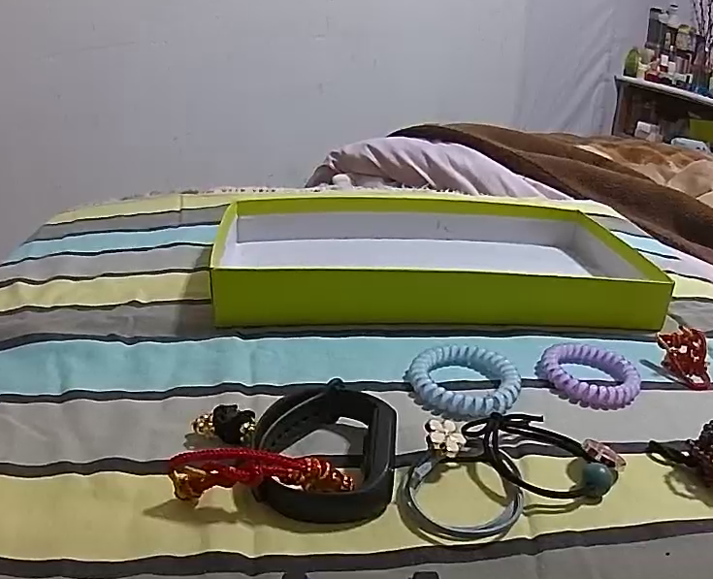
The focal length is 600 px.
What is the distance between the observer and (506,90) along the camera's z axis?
1997 mm

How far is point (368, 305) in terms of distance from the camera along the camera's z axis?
0.325m

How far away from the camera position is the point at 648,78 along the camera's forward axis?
233.7 cm

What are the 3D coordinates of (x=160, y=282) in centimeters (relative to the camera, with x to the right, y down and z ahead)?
(-12.9, -0.8, 38.1)

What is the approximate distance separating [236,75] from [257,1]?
0.670 feet

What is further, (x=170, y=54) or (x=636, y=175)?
(x=170, y=54)

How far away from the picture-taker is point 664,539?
186 millimetres

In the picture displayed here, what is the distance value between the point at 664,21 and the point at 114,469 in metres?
2.985

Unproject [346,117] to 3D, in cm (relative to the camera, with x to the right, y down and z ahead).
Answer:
(-2.8, -49.4, 165.7)

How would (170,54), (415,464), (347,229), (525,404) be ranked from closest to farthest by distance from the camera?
1. (415,464)
2. (525,404)
3. (347,229)
4. (170,54)

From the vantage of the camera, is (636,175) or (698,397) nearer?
(698,397)

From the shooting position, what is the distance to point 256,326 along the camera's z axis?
1.062ft

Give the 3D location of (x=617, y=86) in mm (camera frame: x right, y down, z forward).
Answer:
(1129, -964, 2390)

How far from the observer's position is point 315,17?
1482 mm

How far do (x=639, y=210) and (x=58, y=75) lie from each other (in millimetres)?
1173

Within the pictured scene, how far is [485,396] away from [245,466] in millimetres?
115

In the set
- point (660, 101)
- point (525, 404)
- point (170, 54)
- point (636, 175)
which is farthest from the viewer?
point (660, 101)

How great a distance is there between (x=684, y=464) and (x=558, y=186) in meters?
0.636

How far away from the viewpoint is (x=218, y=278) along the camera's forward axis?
12.24 inches

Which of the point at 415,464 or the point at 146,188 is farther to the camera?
the point at 146,188

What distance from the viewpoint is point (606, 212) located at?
1.973 feet

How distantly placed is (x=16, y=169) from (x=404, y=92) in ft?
3.586

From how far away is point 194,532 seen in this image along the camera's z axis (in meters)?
0.184
